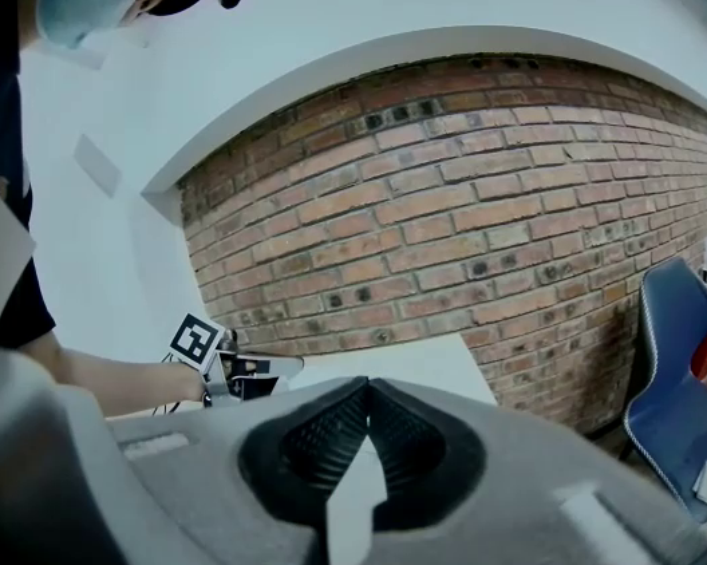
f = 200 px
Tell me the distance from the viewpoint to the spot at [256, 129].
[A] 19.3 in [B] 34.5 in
A
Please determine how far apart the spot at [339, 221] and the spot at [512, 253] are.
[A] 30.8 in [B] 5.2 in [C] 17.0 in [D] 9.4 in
C
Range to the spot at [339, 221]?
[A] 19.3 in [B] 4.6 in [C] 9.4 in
A
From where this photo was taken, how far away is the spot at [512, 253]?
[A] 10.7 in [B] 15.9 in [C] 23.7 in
B
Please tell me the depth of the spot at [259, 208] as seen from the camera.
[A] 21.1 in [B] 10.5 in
A
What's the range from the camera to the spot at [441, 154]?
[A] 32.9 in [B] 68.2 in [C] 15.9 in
C
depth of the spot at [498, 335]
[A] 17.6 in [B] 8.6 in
A
